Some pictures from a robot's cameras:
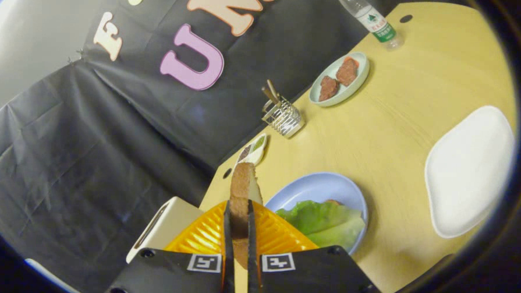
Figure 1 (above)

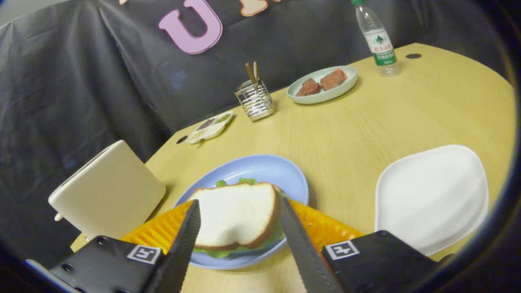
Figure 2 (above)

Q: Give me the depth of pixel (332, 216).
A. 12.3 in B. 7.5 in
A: B
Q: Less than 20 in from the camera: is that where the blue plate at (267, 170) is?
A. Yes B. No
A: A
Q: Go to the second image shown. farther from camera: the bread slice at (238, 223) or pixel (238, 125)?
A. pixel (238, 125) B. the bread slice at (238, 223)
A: A
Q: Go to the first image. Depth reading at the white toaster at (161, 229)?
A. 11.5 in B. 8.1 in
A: A
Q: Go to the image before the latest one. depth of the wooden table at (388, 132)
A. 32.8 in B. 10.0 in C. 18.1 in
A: B
